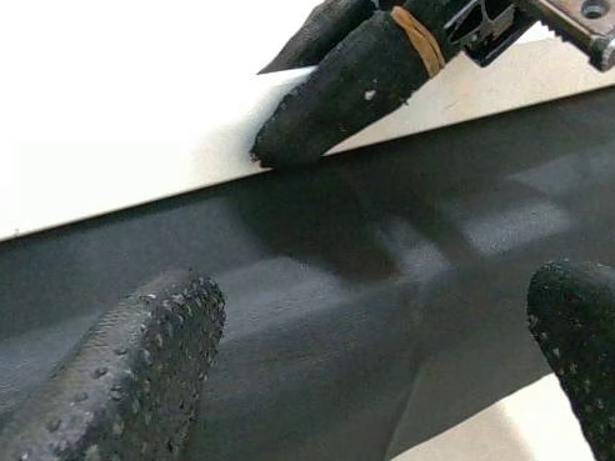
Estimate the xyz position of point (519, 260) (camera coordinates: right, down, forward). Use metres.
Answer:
(0.079, 0.011, 0.181)

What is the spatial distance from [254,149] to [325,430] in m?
0.10

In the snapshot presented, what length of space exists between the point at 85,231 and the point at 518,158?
168 millimetres

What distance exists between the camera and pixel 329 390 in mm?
159

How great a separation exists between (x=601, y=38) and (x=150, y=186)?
0.13 metres

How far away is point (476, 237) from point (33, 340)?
0.14 meters

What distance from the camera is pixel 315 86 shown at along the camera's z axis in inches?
5.94

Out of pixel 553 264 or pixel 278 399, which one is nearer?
pixel 553 264

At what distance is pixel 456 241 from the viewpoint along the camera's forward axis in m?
0.18

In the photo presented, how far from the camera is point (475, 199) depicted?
18.9 cm

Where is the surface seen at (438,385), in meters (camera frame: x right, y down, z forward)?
(0.049, 0.058, 0.184)

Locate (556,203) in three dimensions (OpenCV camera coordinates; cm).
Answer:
(9.9, -1.1, 19.4)

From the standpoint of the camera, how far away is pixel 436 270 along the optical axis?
16.9cm

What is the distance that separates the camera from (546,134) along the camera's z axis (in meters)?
0.22

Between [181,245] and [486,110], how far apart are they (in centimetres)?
14.5

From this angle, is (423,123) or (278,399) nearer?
(278,399)

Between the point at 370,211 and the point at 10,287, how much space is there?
0.11 meters

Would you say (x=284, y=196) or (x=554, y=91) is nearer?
(x=284, y=196)

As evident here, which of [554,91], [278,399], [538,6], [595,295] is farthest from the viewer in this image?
[554,91]

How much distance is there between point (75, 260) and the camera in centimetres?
15.0

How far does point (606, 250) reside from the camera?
0.20 meters

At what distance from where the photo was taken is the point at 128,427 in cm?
6.3

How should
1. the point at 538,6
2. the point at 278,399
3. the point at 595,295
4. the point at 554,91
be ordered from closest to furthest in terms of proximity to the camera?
the point at 595,295, the point at 538,6, the point at 278,399, the point at 554,91
